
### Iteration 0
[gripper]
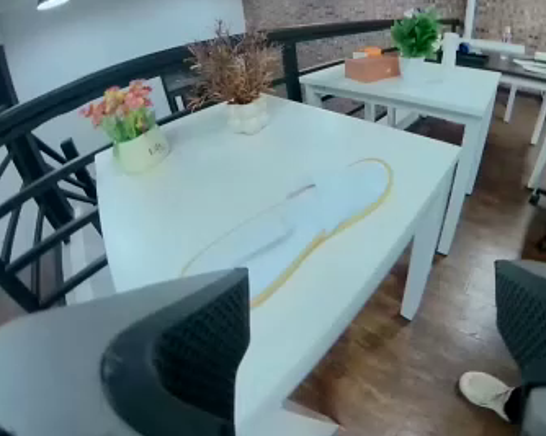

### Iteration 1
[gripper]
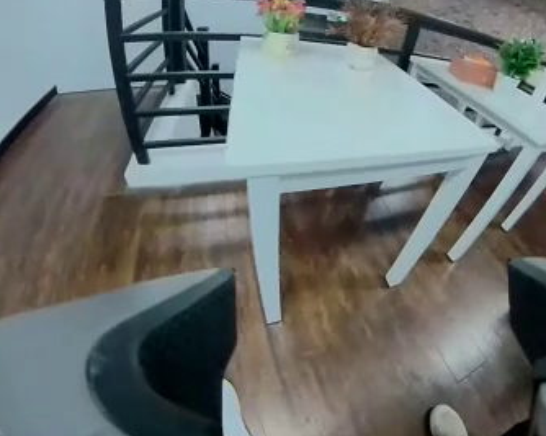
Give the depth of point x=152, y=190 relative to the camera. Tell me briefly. It's 57.8in away.
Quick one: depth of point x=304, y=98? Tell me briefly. Approximately 21.1in.
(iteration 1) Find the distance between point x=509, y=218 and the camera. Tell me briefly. Close to 44.0in.
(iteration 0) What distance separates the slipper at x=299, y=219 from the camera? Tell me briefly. Close to 15.3in.
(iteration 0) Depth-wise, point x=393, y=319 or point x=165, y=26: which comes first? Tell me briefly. It's point x=393, y=319.
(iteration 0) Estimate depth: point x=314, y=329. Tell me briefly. Looks like 10.8in.
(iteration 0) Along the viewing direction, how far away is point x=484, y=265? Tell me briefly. Estimated at 36.4in.
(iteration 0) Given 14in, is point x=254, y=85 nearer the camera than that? nope
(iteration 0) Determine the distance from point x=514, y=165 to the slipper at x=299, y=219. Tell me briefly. It's about 77.4in.
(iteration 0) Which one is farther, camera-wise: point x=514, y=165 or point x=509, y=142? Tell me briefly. It would be point x=509, y=142.
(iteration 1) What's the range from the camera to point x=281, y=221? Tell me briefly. Around 52.3in.
